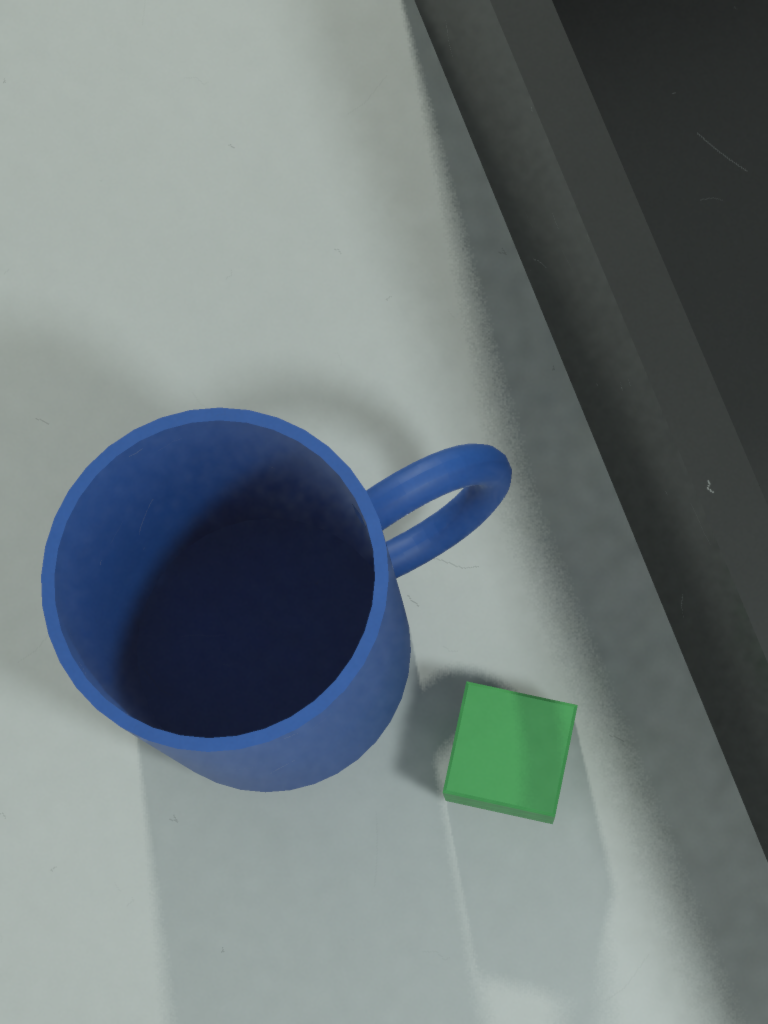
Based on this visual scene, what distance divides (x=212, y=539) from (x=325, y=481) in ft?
0.280

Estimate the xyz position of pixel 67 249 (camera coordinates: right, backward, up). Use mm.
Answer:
(-91, -589, 75)

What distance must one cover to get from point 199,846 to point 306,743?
9.1 cm

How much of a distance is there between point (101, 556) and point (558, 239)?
135 mm

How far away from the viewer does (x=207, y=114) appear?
59.6 cm

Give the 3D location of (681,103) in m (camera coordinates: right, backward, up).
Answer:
(0.085, -0.585, 0.117)

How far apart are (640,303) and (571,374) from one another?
115 millimetres

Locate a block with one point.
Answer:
(509,752)

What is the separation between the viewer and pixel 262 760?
0.475m

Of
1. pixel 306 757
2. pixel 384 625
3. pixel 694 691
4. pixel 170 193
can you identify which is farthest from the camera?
pixel 170 193

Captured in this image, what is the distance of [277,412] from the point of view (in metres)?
0.575

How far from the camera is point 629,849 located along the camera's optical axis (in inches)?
21.41

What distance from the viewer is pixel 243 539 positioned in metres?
0.564

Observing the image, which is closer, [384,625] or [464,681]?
[384,625]

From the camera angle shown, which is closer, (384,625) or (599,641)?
(384,625)

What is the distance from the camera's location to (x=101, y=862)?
0.551 metres

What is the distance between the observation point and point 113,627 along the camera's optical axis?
0.526m

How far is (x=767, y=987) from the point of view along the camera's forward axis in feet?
1.752
